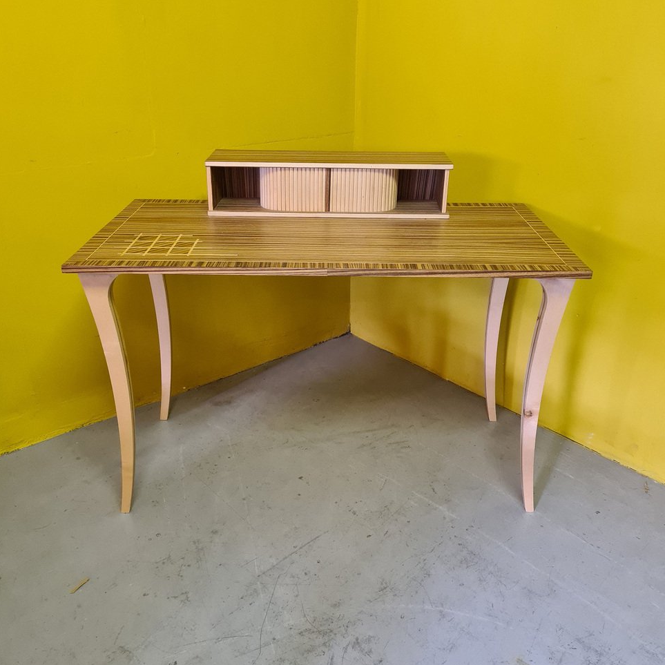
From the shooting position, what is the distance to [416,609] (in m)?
1.34

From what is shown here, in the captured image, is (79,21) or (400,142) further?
(400,142)

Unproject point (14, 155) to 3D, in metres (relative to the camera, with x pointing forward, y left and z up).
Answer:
(1.64, 0.86, 0.48)

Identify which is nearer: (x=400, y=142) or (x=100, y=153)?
(x=100, y=153)

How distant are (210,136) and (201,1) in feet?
1.26

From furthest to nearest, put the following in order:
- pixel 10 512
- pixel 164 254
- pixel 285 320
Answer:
1. pixel 285 320
2. pixel 10 512
3. pixel 164 254

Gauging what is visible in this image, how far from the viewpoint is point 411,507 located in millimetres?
1633

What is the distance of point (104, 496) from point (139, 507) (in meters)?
0.12

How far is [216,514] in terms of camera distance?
63.4 inches

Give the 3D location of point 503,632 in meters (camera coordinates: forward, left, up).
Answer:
(1.29, -0.36, -0.64)

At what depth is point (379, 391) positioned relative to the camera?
219 centimetres

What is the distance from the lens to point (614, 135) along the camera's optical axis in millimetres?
1612

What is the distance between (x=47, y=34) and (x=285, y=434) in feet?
4.29

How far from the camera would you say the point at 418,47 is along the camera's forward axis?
1.99 metres

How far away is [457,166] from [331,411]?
36.3 inches

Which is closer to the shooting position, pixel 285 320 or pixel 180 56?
pixel 180 56

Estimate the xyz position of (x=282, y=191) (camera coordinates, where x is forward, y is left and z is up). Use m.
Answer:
(1.62, 0.13, 0.38)

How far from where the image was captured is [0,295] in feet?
5.65

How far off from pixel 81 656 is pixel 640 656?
3.75ft

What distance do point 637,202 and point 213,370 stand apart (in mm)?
1490

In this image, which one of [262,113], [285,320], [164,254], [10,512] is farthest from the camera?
[285,320]

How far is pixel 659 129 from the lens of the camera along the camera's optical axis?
5.01ft

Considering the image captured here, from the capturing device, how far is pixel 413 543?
1.51 metres
